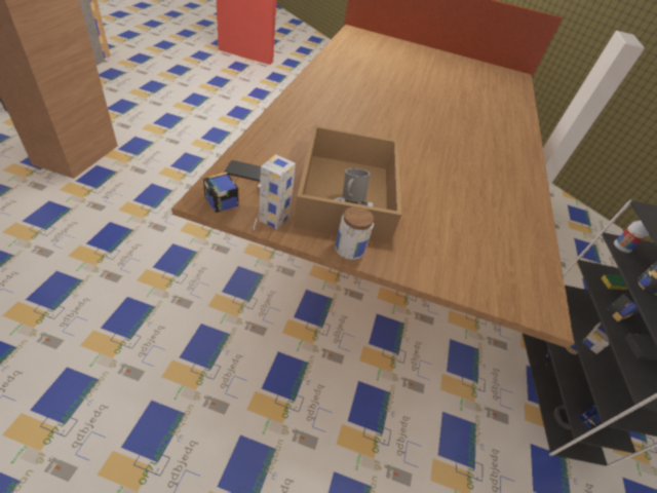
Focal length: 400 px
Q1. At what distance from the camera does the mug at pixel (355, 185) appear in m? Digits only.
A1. 1.19

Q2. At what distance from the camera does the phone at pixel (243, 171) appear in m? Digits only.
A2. 1.34

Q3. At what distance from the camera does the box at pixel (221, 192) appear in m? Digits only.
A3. 1.15

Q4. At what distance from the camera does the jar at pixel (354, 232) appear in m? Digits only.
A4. 1.06

